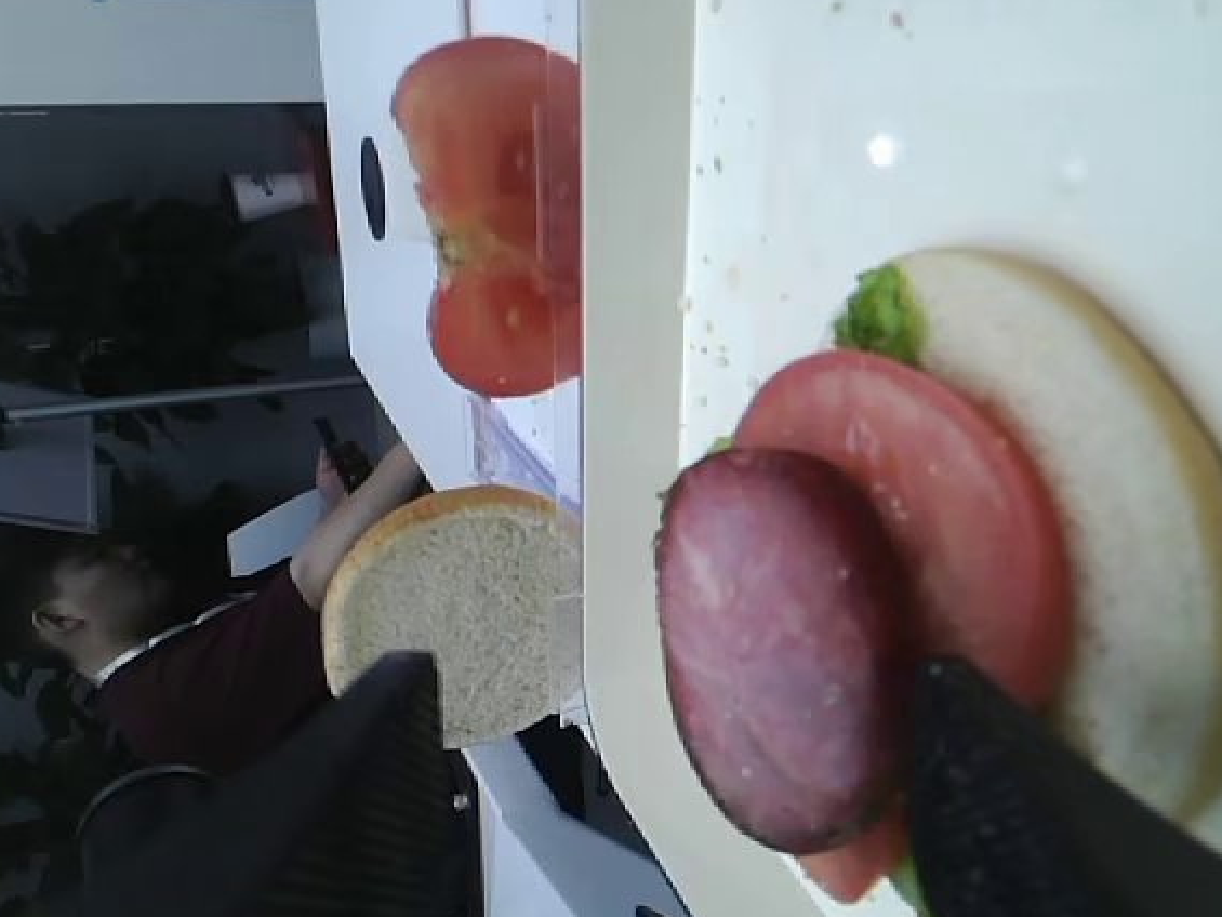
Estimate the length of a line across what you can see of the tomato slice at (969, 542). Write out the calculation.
Real span ~ 5.5 cm
Edge pixels: (801, 362), (1070, 650)
Span in pixels = sqrt((1070 - 801)**2 + (650 - 362)**2) = 394 px
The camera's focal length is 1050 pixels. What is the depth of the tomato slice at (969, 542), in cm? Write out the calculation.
Depth = focal length * real span / span in pixels = 1050 * 5.5 / 394 = 14.7 cm
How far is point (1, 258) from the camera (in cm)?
276.3
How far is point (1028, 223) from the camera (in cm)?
15.3
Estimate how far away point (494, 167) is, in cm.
26.2
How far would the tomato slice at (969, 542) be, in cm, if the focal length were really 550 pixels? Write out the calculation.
Depth = focal length * real span / span in pixels = 550 * 5.5 / 394 = 7.7 cm
